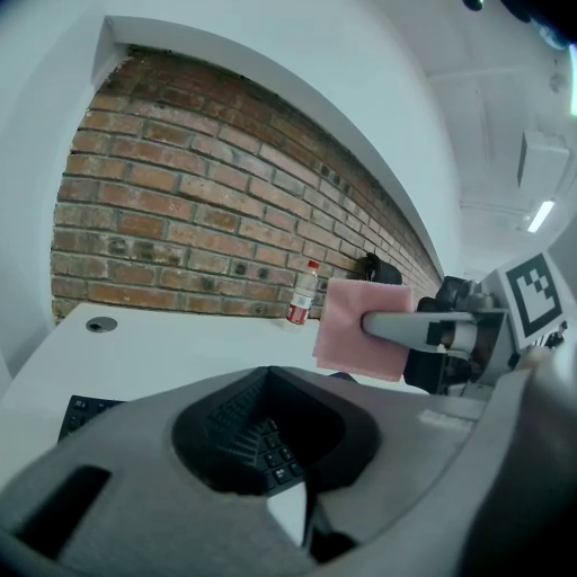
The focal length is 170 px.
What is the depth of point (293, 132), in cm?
43.0
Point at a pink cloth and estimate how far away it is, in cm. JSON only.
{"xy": [343, 347], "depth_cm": 17.0}
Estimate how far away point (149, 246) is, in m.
0.361
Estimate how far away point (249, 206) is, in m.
0.449
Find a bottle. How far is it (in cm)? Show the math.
Location: (305, 287)
Edge pixels: (294, 327), (313, 260)
Apparent span = √((313 - 294)² + (327 - 260)²) = 70 px
True span ≈ 20.8 cm
Depth = focal length · true span / apparent span = 170 · 20.8 / 70 = 50.5 cm
